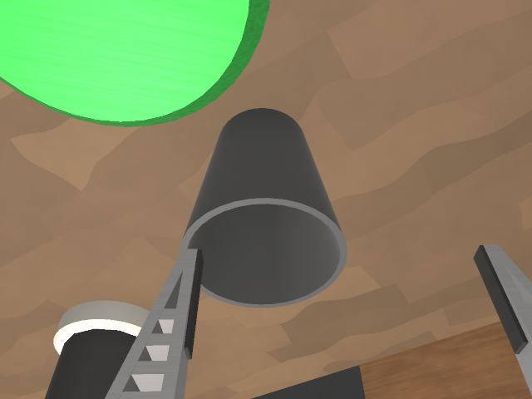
Report the depth value at pixel <167, 192>. A rough figure will do. Answer: Looks like 273 mm.
Report the depth value at the cup near <264, 235>. A rough figure will do. Answer: Looks like 236 mm.
Report the depth value at pixel <394, 41>. A rough figure will do. Answer: Looks like 210 mm.
Report the depth value at pixel <248, 326>. A rough figure will do. Answer: Looks like 376 mm.
Report the depth value at pixel <98, 152>. A rough figure will do. Answer: Looks like 251 mm.
Report the depth value at pixel <224, 183>. A rough figure will do. Answer: Looks like 179 mm.
How far is it from pixel <224, 183> over to the cup near <264, 235>? A rough figure will do. Answer: My estimate is 64 mm.
How far away from the viewer does pixel <19, 274> sit? A rough figure will do. Answer: Roughly 324 mm.
